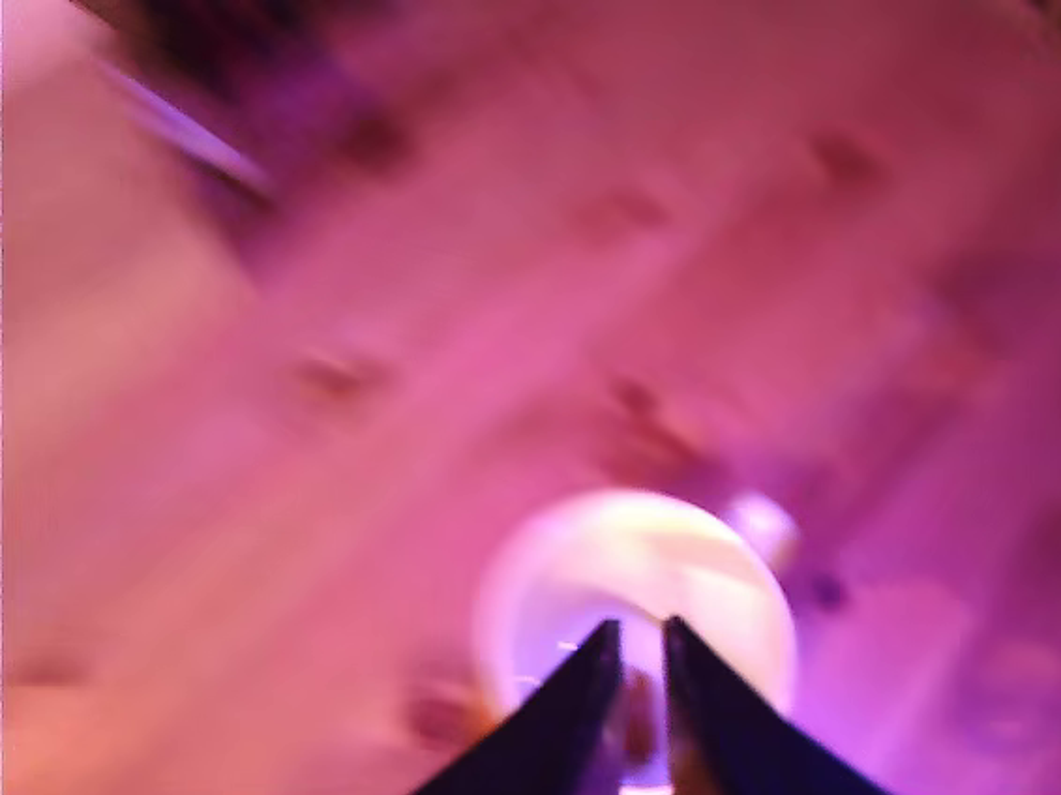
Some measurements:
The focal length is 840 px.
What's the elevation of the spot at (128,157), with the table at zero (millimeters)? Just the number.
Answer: 82
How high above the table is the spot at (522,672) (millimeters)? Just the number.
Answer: 69
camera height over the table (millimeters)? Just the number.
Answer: 302
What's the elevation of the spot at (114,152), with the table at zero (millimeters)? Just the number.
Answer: 87
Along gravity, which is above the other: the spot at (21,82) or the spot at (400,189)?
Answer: spot at (21,82)
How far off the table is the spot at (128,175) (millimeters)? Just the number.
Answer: 76
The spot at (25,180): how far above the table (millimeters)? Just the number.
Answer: 97
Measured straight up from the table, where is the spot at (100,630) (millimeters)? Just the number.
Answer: 0
